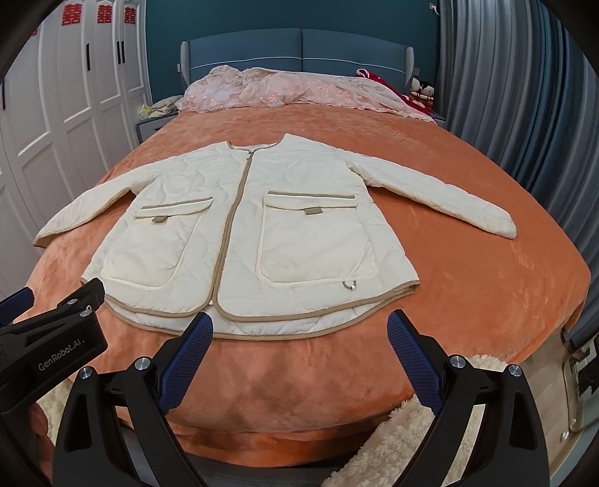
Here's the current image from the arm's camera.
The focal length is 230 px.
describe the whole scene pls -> A cream jacket is laid out flat on a bed with an orange cover, with its sleeves spread to both sides. Behind it are a bunched-up pale pink cover and a blue-grey headboard, with white wardrobe doors on the left and grey-blue curtains on the right. Black gripper parts with blue ridged pads show along the bottom edge.
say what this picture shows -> A wide-angle bedroom view of a cream jacket spread out on an orange-covered bed, with black gripper jaws in the foreground.
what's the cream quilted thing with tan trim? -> It's a long-sleeved jacket with two big front pockets.
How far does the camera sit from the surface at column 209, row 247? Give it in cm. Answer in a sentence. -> I'd estimate 32.2 centimeters.
